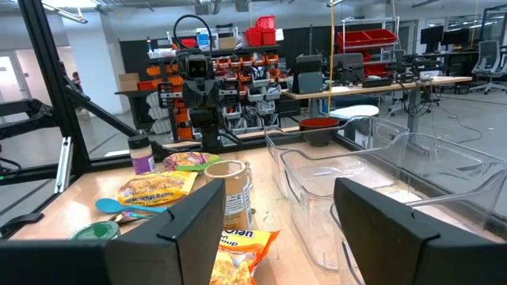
- What translation vector, in centimeters, points from the camera to the orange ramen packet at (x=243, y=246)? Axes: x right, y down, z forward.
= [-1.4, 12.3, 30.4]
- Identify the jar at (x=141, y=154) and give its position relative to the camera as x, y, z in centimeters, using the axes x right, y down, z forward.
= [-22.8, 2.3, 51.0]
